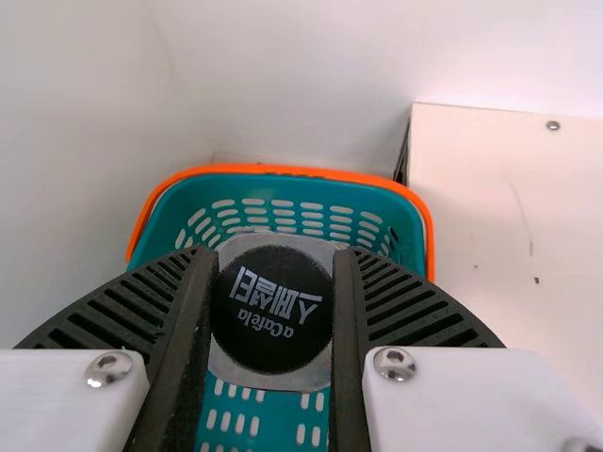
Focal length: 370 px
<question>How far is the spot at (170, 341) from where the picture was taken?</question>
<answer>It's about 81 millimeters away.</answer>
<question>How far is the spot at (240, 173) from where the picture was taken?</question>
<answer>It's about 397 millimeters away.</answer>
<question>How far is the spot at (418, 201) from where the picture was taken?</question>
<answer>It's about 346 millimeters away.</answer>
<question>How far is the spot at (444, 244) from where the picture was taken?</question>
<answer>It's about 384 millimeters away.</answer>
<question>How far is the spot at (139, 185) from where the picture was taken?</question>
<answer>It's about 474 millimeters away.</answer>
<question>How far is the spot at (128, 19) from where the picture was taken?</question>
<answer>It's about 402 millimeters away.</answer>
